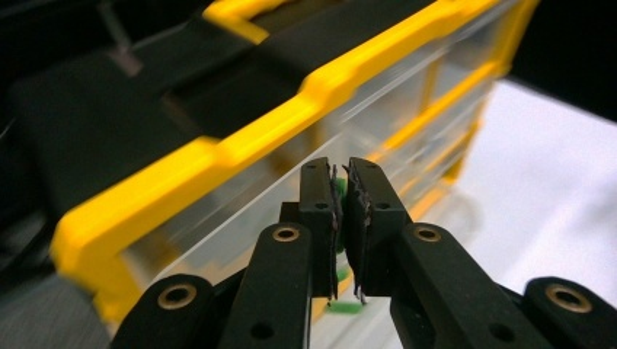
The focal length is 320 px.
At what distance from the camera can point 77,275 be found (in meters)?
0.12

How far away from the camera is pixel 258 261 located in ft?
0.21

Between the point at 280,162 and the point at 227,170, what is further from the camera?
the point at 280,162

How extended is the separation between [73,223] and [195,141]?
55 mm

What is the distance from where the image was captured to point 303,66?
17.0cm

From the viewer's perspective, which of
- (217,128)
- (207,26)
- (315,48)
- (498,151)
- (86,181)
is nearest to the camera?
(86,181)

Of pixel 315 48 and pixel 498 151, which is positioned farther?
pixel 498 151

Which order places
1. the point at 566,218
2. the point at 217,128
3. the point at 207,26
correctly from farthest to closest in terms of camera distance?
the point at 566,218 → the point at 207,26 → the point at 217,128

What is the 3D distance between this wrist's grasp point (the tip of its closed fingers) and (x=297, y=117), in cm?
5.9

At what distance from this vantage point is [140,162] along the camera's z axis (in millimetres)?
135

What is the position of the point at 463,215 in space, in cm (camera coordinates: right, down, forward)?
(22.5, 6.0, 45.1)

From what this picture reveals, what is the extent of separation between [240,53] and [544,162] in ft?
1.72

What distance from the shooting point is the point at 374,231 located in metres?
0.08

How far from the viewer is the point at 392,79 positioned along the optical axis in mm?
197

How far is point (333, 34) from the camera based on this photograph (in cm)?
19.2

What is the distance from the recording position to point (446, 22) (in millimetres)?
204

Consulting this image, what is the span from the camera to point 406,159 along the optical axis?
0.29 metres

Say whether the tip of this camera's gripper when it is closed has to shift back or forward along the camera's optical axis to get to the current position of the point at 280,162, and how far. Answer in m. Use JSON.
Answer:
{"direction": "forward", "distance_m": 0.070}

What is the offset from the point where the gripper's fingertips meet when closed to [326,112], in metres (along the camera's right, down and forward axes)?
(0.000, -0.039, 0.055)

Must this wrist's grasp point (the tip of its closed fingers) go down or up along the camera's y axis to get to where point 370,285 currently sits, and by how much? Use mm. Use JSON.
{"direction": "down", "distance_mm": 23}

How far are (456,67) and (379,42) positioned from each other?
5.31 inches

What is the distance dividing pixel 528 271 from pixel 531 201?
0.12 metres

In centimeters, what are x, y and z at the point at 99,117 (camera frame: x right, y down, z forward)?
(-10.4, -2.9, 15.7)

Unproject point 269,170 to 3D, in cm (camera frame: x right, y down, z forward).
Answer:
(-2.1, -0.2, 18.0)

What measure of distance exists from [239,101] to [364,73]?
71mm

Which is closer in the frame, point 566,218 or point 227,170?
point 227,170

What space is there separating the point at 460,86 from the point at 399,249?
0.29 meters
